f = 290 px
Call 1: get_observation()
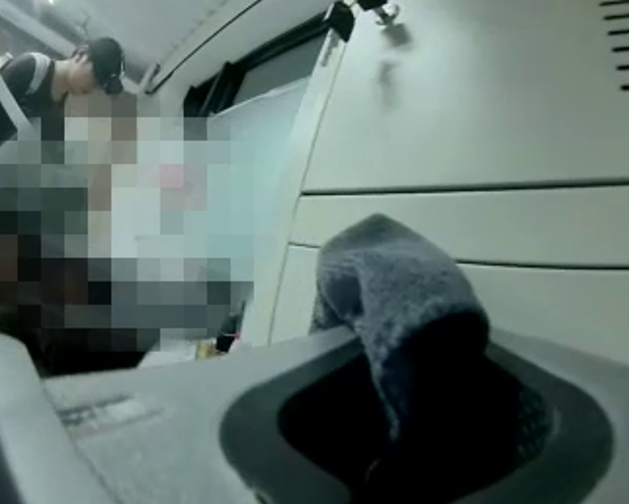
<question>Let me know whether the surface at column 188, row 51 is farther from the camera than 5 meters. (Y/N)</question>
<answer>N.</answer>
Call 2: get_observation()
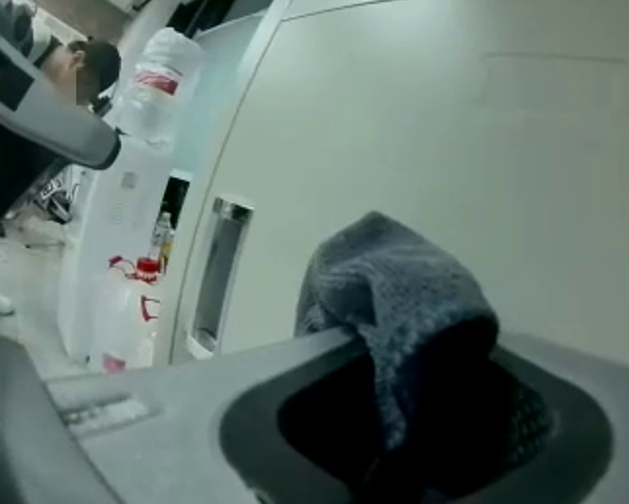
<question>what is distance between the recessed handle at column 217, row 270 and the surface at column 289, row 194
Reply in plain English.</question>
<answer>Looks like 0.074 meters.</answer>
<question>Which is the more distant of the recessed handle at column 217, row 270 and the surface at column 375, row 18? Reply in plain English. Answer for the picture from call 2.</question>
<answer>Probably the recessed handle at column 217, row 270.</answer>
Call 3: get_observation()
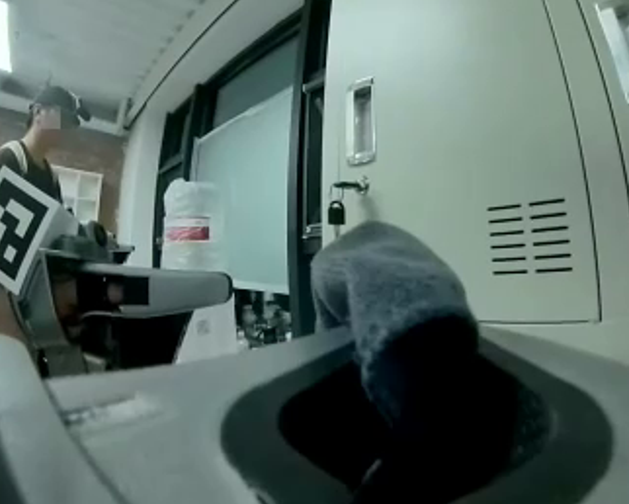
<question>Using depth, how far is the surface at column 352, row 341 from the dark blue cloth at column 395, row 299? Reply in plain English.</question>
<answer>roughly 0.023 meters</answer>
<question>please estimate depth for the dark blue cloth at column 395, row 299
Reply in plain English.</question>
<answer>Somewhere near 0.079 meters.</answer>
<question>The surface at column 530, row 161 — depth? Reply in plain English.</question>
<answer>That's 0.187 meters.</answer>
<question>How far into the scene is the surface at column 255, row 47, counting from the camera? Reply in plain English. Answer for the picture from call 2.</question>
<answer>That's 0.219 meters.</answer>
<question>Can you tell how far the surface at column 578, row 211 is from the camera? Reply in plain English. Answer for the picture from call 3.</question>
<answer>Somewhere near 0.163 meters.</answer>
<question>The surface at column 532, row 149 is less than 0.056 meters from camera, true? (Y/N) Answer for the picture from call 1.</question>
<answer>N.</answer>
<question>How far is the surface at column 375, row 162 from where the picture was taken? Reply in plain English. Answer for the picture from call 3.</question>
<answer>Close to 0.309 meters.</answer>
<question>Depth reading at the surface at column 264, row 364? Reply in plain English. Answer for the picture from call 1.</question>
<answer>Roughly 0.083 meters from the viewpoint.</answer>
